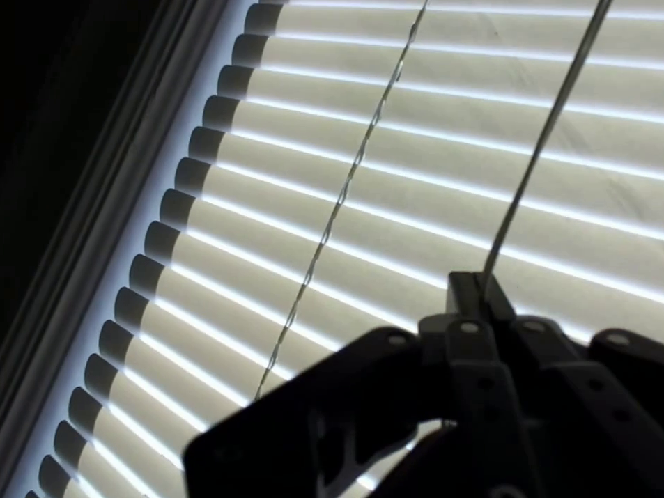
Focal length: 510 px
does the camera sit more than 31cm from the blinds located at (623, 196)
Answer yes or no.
No.
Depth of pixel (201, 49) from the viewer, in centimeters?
33.4
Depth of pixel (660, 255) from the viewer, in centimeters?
17.8
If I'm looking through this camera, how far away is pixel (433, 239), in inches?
9.0
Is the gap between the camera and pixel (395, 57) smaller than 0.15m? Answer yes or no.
No.
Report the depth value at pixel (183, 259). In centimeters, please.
31.5
